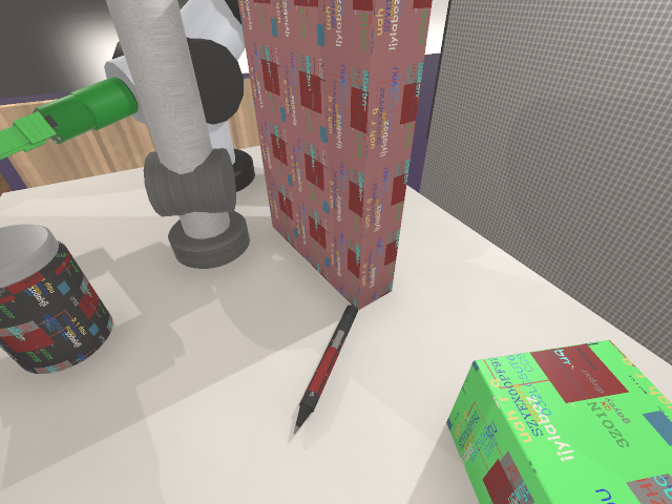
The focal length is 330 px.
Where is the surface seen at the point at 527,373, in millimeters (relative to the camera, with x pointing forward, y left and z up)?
(210, -121, -77)

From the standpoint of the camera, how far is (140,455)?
0.257 m

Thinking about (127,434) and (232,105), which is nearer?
(127,434)

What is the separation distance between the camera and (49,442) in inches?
10.42

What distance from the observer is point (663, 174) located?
1.748 feet

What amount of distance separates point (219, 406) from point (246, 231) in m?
0.226

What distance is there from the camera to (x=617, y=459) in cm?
17.2

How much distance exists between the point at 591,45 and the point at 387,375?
0.658 meters

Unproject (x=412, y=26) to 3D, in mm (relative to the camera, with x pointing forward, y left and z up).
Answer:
(222, -51, 150)

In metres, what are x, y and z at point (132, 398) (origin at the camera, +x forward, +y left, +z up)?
(0.292, 0.178, -0.129)

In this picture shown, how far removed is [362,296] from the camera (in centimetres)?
35.9

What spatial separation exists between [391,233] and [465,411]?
16.5 centimetres

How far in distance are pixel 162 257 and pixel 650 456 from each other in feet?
1.602

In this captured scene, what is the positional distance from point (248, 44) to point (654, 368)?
1.664 feet

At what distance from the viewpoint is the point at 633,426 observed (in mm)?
184

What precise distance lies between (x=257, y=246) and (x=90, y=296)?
0.198 meters

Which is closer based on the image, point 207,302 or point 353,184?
point 353,184

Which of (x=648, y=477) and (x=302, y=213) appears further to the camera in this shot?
(x=302, y=213)

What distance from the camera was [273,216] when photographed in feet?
1.566

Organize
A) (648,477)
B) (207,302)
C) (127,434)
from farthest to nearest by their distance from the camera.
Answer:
(207,302) → (127,434) → (648,477)

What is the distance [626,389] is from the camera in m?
0.202

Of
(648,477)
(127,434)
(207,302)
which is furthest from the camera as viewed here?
(207,302)

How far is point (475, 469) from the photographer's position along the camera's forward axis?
9.14 inches
